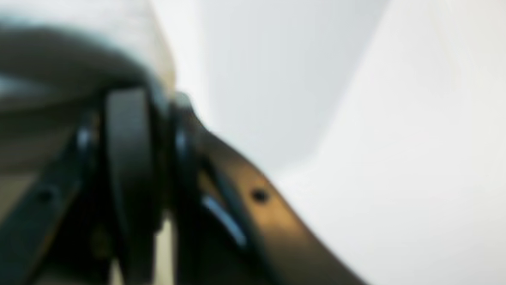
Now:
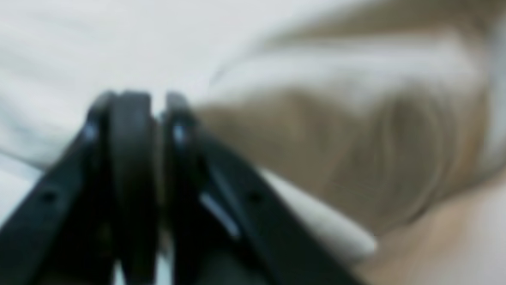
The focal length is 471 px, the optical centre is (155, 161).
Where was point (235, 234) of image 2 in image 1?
on the gripper
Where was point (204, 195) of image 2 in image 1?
on the gripper
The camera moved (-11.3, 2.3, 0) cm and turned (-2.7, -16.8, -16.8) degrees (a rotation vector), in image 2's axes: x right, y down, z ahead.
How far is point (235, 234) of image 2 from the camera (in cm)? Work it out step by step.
Match in image 1: it moves with the camera, so can't triangulate
Depth by eye ~ 7.8 cm
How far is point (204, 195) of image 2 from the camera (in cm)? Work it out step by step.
Match in image 1: it moves with the camera, so can't triangulate
Depth by eye ~ 9.0 cm
